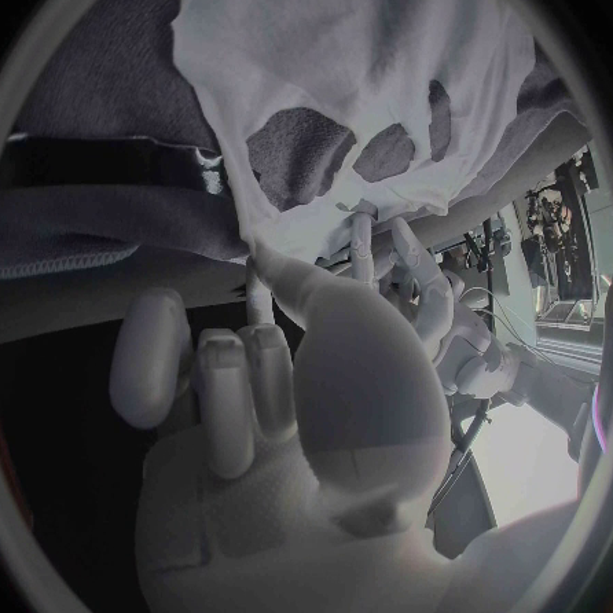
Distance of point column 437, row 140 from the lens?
around 7.4 centimetres
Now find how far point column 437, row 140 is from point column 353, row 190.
around 5.9 centimetres
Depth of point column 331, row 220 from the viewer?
around 14.2 centimetres
